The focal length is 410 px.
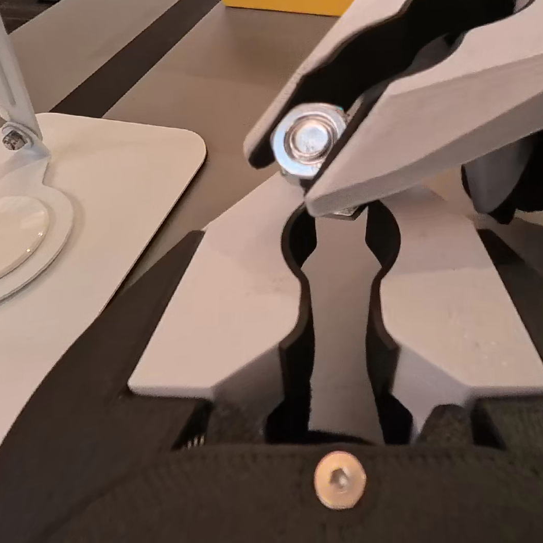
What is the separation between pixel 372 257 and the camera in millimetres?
213

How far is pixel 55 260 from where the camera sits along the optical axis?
249 mm

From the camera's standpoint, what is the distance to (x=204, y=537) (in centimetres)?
5.3

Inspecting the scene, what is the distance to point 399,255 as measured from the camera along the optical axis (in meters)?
0.085

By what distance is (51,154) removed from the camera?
0.299 m

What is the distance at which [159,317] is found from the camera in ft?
0.268

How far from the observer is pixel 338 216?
11.3 cm

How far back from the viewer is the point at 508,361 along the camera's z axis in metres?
0.065
